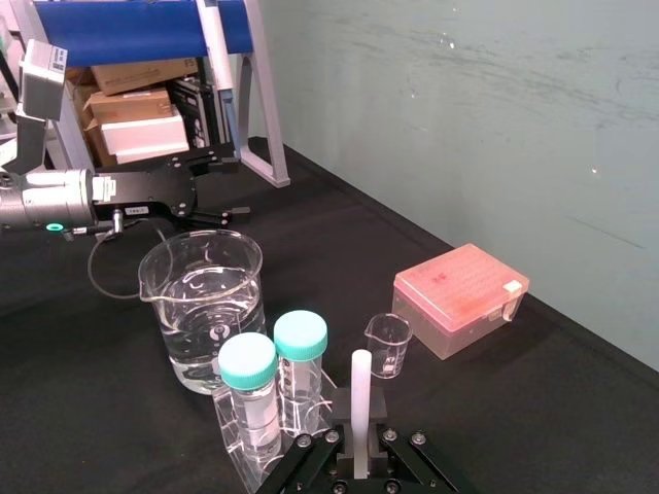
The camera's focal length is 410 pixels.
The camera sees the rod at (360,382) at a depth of 14.9 centimetres.
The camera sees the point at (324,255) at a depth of 53.8 centimetres.
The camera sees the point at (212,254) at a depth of 36.6 centimetres.
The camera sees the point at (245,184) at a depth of 70.2 centimetres.
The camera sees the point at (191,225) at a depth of 41.6 centimetres.
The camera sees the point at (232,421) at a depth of 29.3 centimetres.
